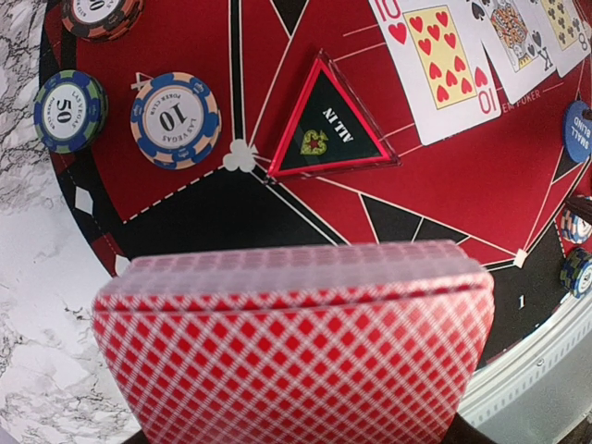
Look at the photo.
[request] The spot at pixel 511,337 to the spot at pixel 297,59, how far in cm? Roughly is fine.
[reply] 27 cm
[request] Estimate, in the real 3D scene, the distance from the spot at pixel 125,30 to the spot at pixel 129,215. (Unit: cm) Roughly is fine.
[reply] 9 cm
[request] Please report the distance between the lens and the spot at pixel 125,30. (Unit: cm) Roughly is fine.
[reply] 11 cm
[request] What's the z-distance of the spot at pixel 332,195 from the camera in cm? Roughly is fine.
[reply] 16 cm
